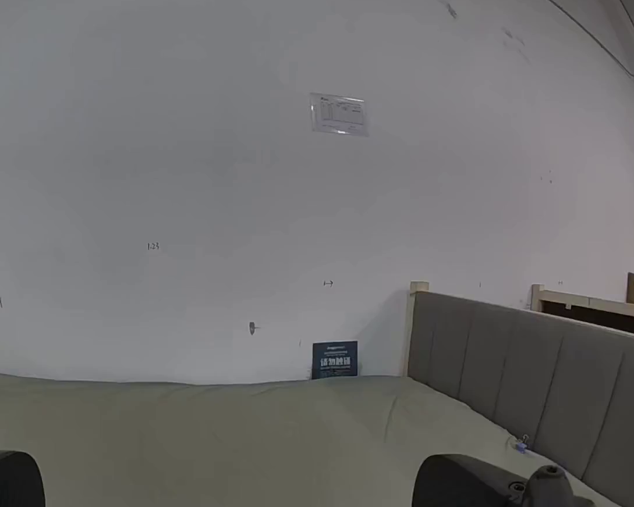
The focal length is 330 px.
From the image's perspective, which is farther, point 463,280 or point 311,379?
point 463,280

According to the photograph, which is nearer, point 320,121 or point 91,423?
point 91,423

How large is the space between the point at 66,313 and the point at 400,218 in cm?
126.6

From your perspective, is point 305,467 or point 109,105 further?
point 109,105

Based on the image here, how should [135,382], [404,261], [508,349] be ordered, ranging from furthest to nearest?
[404,261], [135,382], [508,349]

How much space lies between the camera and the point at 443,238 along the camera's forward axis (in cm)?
132.1

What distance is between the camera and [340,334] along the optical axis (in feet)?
3.879

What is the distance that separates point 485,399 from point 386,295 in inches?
22.16

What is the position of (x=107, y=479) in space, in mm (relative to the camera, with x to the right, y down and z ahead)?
(-358, 408, 411)

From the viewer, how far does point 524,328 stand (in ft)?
2.262

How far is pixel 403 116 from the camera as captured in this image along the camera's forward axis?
50.44 inches

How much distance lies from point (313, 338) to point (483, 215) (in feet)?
3.045

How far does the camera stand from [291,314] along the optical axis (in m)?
1.129

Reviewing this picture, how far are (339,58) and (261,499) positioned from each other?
142.8 centimetres

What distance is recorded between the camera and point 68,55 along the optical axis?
899 mm

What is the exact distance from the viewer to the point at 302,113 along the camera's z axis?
1.158 m

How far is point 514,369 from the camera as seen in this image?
68.7 centimetres

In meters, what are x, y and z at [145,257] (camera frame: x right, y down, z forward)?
(-0.558, 0.005, 0.983)

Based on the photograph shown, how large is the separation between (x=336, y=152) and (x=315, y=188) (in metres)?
0.162

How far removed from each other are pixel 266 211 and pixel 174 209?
0.310 metres

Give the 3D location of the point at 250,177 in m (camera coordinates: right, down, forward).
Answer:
(-0.217, -0.261, 1.098)

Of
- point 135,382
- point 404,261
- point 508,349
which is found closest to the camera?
point 508,349

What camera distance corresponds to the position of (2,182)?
0.814m
